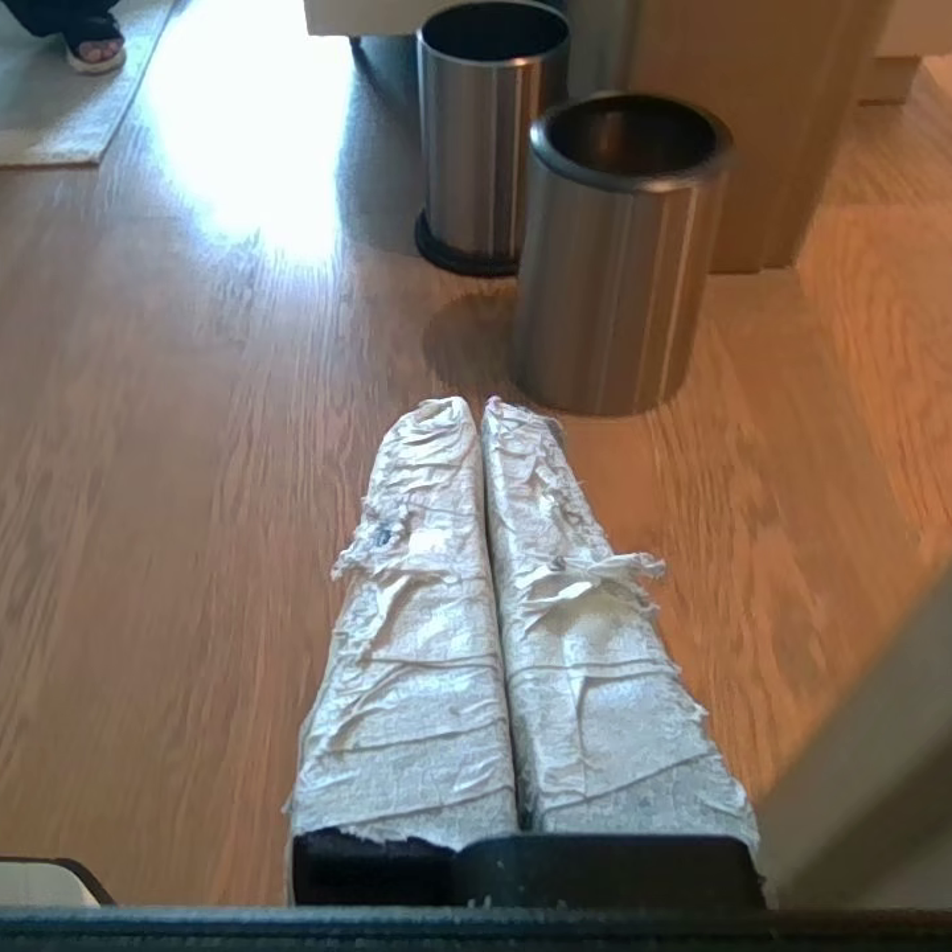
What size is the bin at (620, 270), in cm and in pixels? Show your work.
Actual size ~ 35.9 cm
Endpoints: (608, 414), (635, 94)
Apparent size = sqrt((635 - 608)**2 + (414 - 94)**2) = 321 px
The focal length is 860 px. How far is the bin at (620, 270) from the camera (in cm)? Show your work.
Distance from the camera = focal length * actual size / apparent size = 860 * 35.9 / 321 = 96.2 cm
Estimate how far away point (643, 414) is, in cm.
104.0
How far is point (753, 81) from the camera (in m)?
0.996
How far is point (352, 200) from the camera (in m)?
1.380
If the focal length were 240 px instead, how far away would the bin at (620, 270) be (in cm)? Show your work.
Distance from the camera = focal length * actual size / apparent size = 240 * 35.9 / 321 = 26.8 cm
